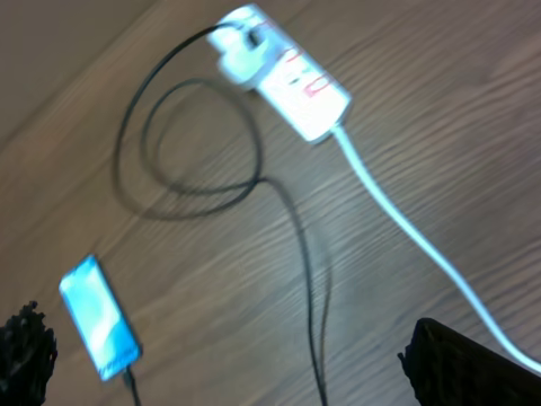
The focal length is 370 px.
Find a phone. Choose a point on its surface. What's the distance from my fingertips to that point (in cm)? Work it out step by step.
Where the fingertips would meet: at (235, 335), depth ≈ 9.5 cm
Phone: at (99, 320), depth ≈ 51.0 cm
Forward = object depth - fingertip depth = 51.0 - 9.5 = 41.5 cm
Right of the fingertips ≈ -19.0 cm
Down from the fingertips ≈ 13.3 cm
Distance = sqrt(forward^2 + right^2 + down^2) = sqrt(41.5^2 + (-19.0)^2 + 13.3^2) = 47.5 cm
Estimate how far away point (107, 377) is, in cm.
49.8
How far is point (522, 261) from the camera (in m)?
0.360
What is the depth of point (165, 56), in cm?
53.1
